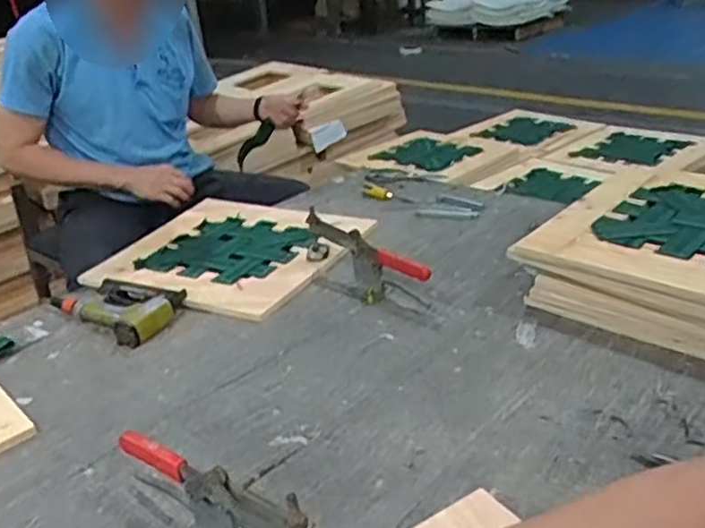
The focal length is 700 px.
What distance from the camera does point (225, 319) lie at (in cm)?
113.9

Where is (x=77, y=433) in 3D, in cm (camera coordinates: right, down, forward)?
(-35.4, 21.9, 91.1)

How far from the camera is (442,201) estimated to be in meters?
1.493

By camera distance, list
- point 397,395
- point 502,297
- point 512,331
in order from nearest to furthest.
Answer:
point 397,395 < point 512,331 < point 502,297

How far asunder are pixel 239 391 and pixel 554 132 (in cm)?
172.2

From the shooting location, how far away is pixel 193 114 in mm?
1813

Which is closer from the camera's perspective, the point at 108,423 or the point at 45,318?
the point at 108,423

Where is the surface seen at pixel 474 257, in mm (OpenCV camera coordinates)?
(222, -12, 1262)

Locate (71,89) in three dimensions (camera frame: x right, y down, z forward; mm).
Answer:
(-621, -387, 1561)

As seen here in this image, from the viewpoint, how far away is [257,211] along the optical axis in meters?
1.504

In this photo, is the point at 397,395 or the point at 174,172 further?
the point at 174,172

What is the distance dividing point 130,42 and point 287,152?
102.9 cm

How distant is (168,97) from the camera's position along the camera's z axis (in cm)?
168.1

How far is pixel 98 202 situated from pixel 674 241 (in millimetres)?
1249

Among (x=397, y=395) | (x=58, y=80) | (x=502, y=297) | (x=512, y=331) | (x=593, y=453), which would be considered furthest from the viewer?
(x=58, y=80)

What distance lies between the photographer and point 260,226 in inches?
57.10

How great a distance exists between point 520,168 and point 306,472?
148.3 cm

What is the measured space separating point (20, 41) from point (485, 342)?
1144 mm

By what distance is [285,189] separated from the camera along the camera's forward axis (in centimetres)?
160.4

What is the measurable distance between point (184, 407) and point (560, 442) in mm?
484

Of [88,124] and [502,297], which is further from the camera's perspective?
[88,124]

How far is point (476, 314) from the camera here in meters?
1.070

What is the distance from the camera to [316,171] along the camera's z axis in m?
2.772
